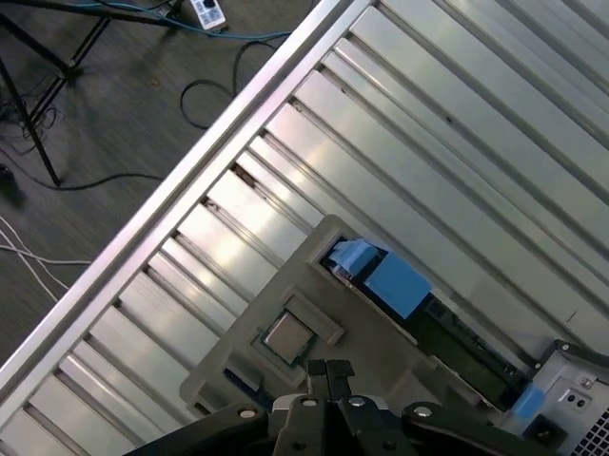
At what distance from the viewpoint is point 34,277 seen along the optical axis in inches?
46.22

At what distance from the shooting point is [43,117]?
1185 millimetres

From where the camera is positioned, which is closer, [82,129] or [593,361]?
[593,361]

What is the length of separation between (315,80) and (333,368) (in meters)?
0.273

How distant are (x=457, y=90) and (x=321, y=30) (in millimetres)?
136

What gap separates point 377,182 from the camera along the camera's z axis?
34.0 cm

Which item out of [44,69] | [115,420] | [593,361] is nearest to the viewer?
[593,361]

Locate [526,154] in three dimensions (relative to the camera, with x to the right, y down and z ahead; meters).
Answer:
(0.205, -0.071, 0.342)

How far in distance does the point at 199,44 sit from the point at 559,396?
127.3 centimetres

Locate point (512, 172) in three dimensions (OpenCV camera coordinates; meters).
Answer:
(0.192, -0.055, 0.343)

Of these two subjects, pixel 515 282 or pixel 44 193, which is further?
pixel 44 193

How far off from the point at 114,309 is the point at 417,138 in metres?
0.312

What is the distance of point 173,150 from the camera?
118.7 centimetres

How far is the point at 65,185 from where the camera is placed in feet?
3.872

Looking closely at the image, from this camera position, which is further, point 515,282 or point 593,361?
point 515,282

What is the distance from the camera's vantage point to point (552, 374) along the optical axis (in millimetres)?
324

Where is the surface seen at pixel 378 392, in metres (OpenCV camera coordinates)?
(0.066, 0.139, 0.325)

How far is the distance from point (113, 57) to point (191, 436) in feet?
4.518

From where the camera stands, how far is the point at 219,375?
0.323 metres

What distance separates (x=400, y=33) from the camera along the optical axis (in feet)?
1.130

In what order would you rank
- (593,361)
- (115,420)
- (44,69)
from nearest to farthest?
1. (593,361)
2. (115,420)
3. (44,69)

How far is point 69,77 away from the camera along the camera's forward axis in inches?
46.45

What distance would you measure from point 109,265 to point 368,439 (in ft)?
1.006
